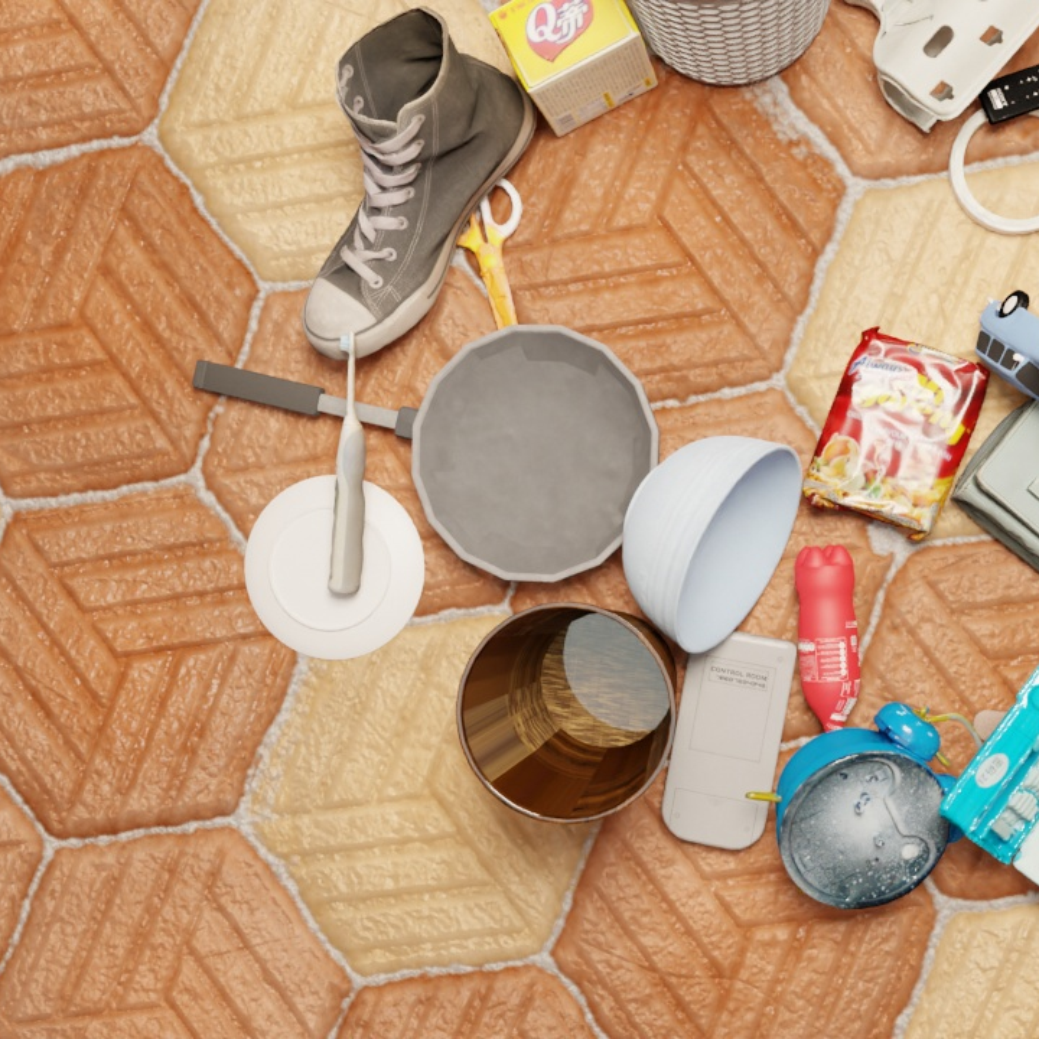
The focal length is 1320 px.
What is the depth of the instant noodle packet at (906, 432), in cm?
91.3
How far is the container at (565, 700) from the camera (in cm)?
86.7
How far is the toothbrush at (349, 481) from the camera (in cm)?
91.8
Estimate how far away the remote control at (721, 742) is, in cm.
93.3
